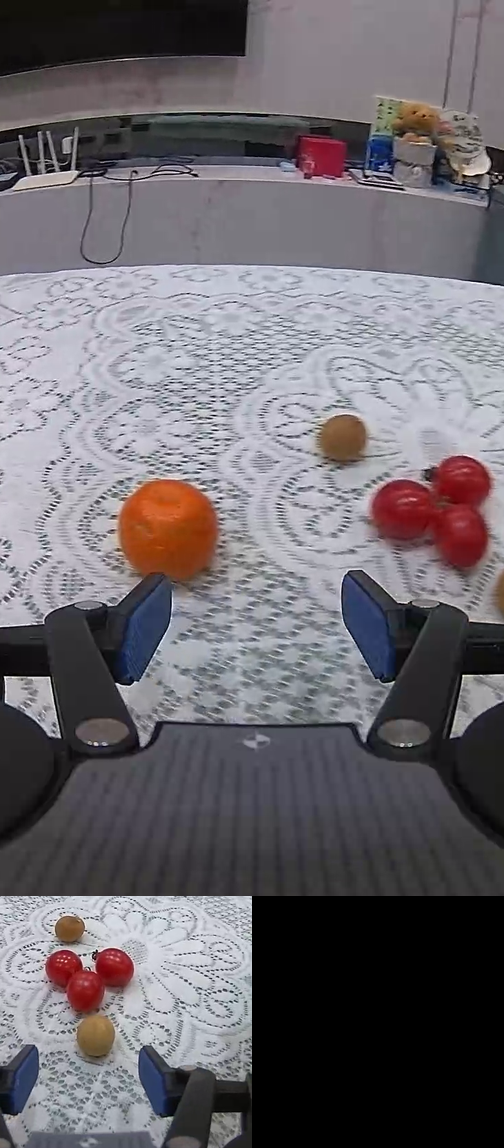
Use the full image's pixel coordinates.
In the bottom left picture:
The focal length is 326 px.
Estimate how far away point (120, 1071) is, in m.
0.208
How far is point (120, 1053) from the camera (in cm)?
21.9
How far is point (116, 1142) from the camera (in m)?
0.055
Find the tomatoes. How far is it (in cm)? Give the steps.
Location: (88, 973)
Edges: (78, 1013), (91, 971)
Size in the image = √((91 - 78)² + (1013 - 971)²) = 44 px
Real size ≈ 3.2 cm
Distance = focal length × real size / size in the image = 326 × 3.2 / 44 = 23.7 cm
